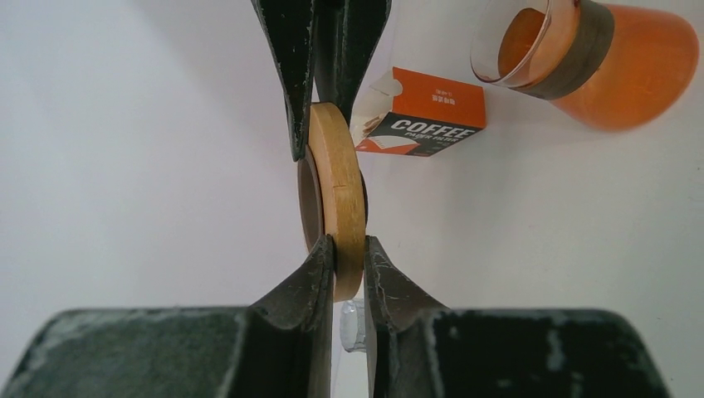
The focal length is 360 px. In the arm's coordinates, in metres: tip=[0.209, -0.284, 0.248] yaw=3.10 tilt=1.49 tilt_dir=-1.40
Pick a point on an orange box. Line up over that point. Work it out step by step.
Orange box: at (418, 111)
Spot straight below the gripper: (688, 288)
Offset right in the picture ≈ -0.131 m
Offset up in the picture ≈ 0.219 m
Picture right, in the arm's axes = (cos(yaw), sin(yaw)) = (cos(3.10), sin(3.10)) = (-0.999, 0.042)
Picture up, in the arm's axes = (-sin(yaw), cos(yaw)) = (-0.042, -0.999)
Move = offset right × picture right + offset up × picture up = -0.131 × (-0.999, 0.042) + 0.219 × (-0.042, -0.999) = (0.122, -0.224) m
Goal = tip + move = (0.209, -0.284) + (0.122, -0.224) = (0.331, -0.508) m
Length of the move = √(0.122² + (-0.224)²) = 0.255 m
Lined up before the move (within 0.02 m)? 0.255 ≥ 0.02, so no
